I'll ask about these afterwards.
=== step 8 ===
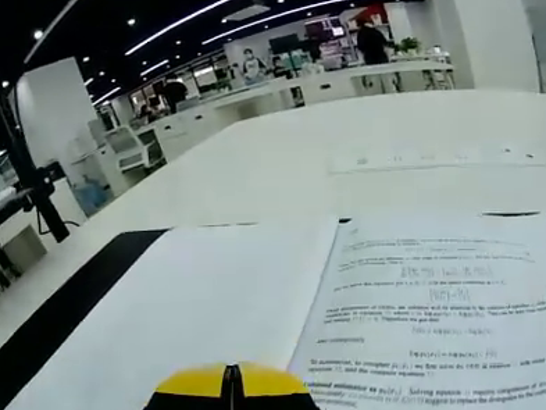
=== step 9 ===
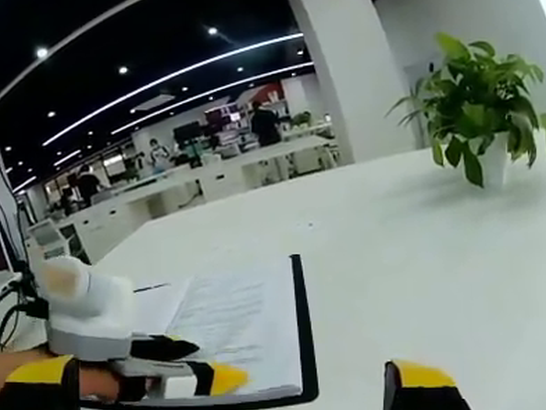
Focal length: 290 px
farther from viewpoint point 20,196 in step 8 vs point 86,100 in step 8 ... point 86,100 in step 8
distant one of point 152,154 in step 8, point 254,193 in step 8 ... point 152,154 in step 8
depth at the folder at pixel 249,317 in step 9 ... 359 mm
